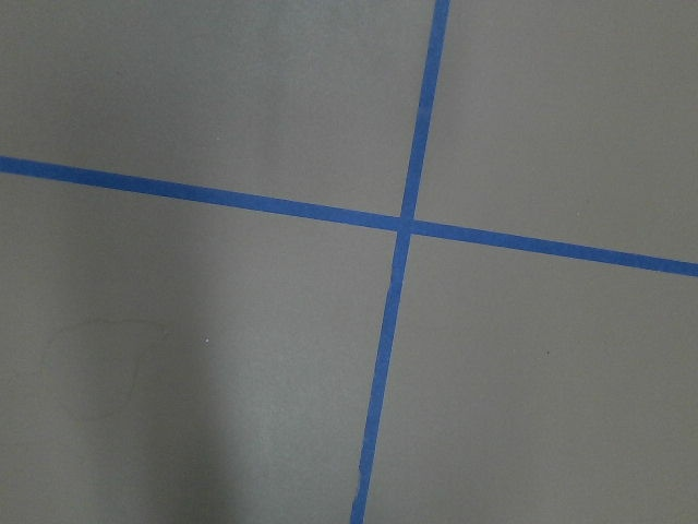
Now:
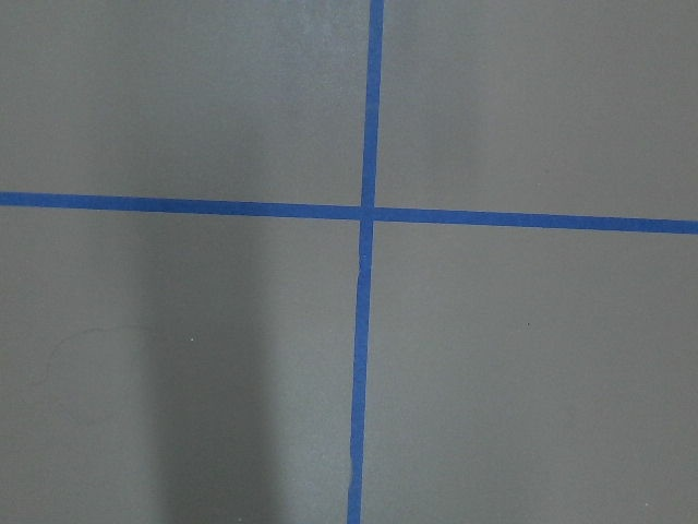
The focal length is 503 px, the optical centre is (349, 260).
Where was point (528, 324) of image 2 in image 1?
[547, 352]
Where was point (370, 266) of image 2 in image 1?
[401, 280]
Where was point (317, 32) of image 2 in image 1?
[377, 24]
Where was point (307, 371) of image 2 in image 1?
[324, 382]
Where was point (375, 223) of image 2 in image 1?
[413, 236]
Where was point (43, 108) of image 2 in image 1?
[58, 65]
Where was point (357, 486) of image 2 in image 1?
[361, 499]
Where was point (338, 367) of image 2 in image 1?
[357, 380]
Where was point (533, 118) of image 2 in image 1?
[581, 147]
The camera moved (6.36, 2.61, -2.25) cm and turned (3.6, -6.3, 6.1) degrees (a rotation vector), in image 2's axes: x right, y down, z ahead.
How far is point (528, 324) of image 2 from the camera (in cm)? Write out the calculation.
Same point in image 1: (547, 352)
Lens distortion: small
Without the rotation = (547, 352) rotated by (-3.6, 6.3, -6.1) degrees = (628, 365)
Parallax in x = 628 - 528 = 100 px
Pixels from centre = 628 - 349 = 279 px
Depth = (focal length * move right - pixels from centre * move ahead) / parallax = (503 * 6.36 - 279 * (-2.25)) / 100 = (3199.08 - (-627.75)) / 100 = 3826.83 / 100 = 38.3 cm
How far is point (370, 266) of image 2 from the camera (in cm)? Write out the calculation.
Same point in image 1: (401, 280)
Lens distortion: small
Without the rotation = (401, 280) rotated by (-3.6, 6.3, -6.1) degrees = (462, 304)
Parallax in x = 462 - 370 = 92 px
Pixels from centre = 462 - 349 = 113 px
Depth = (focal length * move right - pixels from centre * move ahead) / parallax = (503 * 6.36 - 113 * (-2.25)) / 92 = (3199.08 - (-254.25)) / 92 = 3453.33 / 92 = 37.5 cm
